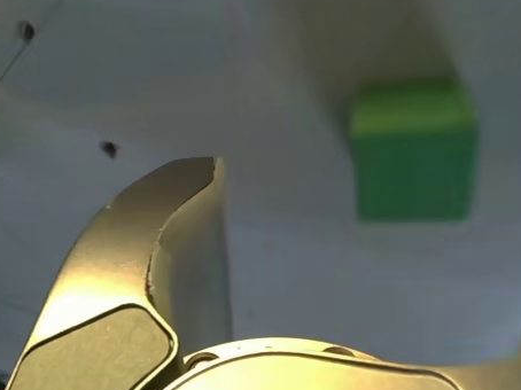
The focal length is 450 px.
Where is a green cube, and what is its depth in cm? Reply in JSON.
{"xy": [413, 150], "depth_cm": 15.4}
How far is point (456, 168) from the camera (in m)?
0.153
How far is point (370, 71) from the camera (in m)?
0.180
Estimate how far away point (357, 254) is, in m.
0.240
